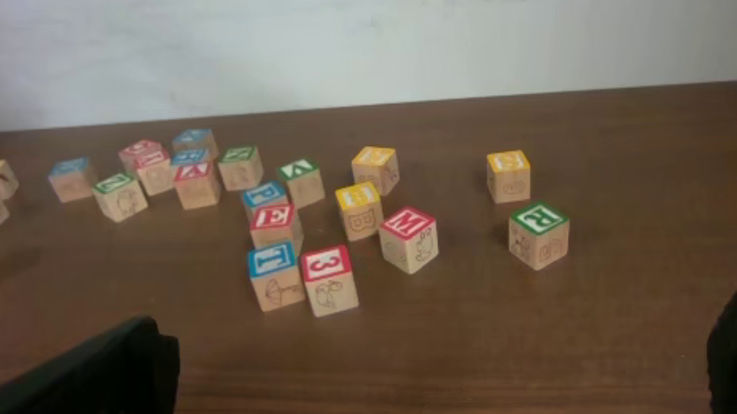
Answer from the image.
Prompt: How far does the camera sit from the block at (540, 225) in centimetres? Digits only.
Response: 34.6

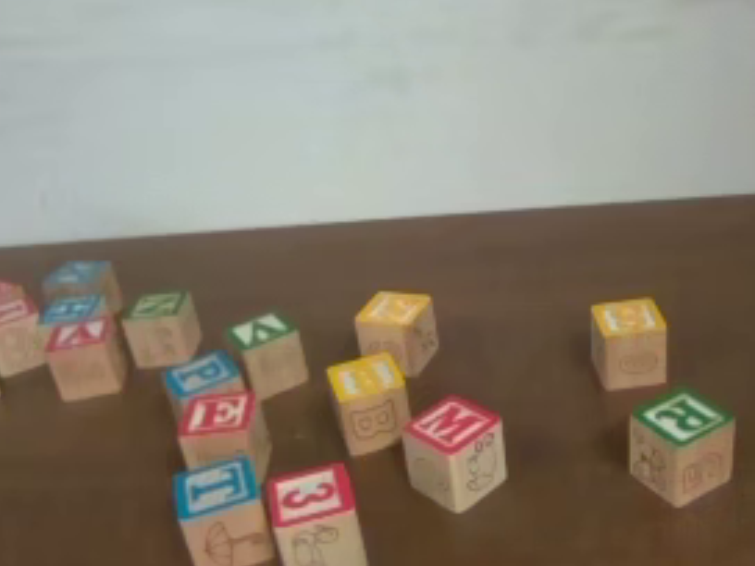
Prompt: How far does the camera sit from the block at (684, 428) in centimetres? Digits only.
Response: 34.6

